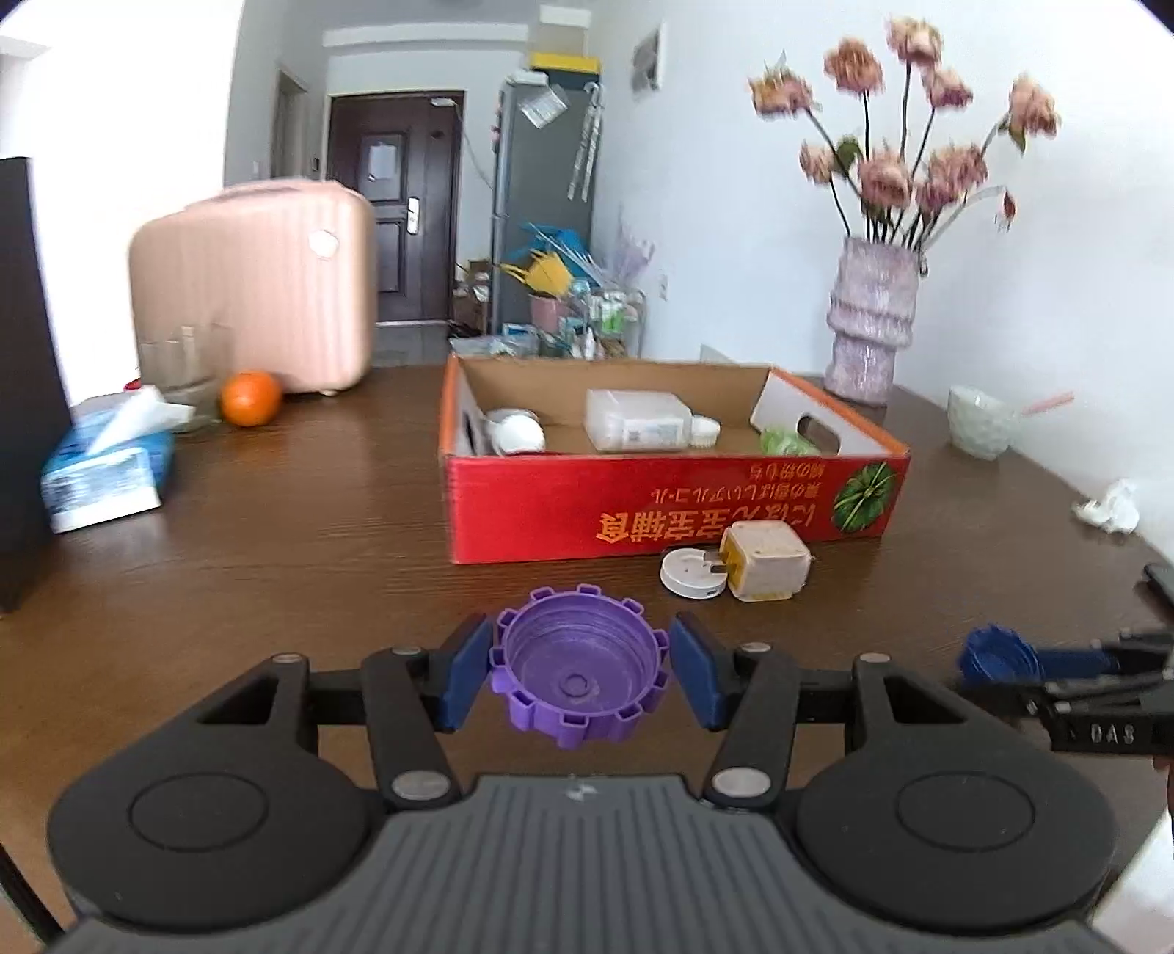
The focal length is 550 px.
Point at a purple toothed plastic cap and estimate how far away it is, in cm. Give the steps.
Position in the image: (579, 677)
Opposite edges: (497, 637), (660, 697)
Span in the image = √((660 - 497)² + (697 - 637)²) = 174 px
True span ≈ 4.6 cm
Distance = focal length × true span / span in the image = 550 × 4.6 / 174 = 14.5 cm
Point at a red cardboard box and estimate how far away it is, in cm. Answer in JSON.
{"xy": [661, 507], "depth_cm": 32.2}
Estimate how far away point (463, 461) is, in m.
0.284
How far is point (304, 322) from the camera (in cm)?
51.1
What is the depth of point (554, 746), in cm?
21.1
